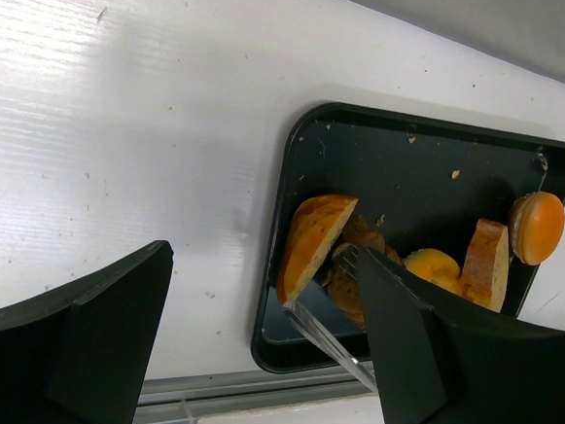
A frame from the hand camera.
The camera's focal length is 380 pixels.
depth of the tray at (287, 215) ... 31.3 cm
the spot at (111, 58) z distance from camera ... 22.7 cm
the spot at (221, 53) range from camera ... 25.1 cm
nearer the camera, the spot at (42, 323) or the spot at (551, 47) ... the spot at (42, 323)
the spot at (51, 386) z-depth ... 7.0 cm
